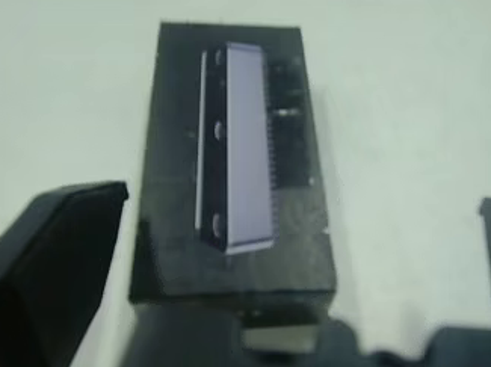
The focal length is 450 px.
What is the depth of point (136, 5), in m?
0.203
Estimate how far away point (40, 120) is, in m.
0.163
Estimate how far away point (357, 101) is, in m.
0.184
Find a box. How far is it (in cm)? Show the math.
Location: (231, 233)
Endpoints: (144, 171), (322, 178)
Span in pixels = √((322 − 144)² + (178 − 171)²) = 178 px
Real span ≈ 5.1 cm
Distance from the camera = focal length × real span / span in pixels = 450 × 5.1 / 178 = 12.9 cm
